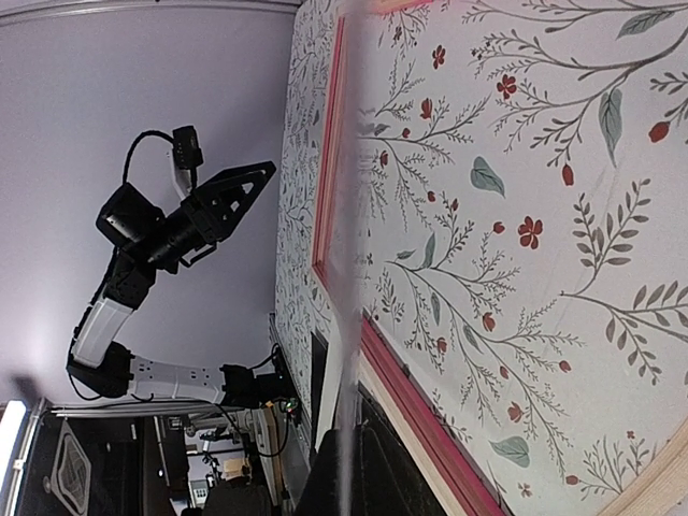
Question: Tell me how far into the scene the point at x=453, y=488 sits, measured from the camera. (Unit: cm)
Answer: 20.3 cm

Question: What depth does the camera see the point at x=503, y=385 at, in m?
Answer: 0.189 m

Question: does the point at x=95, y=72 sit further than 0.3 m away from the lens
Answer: yep

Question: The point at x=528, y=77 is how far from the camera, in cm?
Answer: 15.8 cm

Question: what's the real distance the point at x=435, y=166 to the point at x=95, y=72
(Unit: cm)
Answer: 71.0 cm

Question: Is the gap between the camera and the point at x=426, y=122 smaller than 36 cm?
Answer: yep

